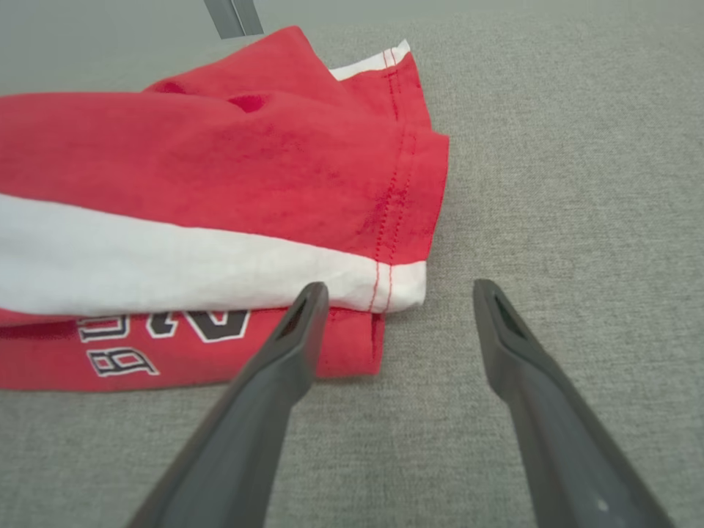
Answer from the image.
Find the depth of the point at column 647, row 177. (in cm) about 14.9 centimetres
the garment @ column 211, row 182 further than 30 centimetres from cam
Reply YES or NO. NO
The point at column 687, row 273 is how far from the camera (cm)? about 12.3 centimetres
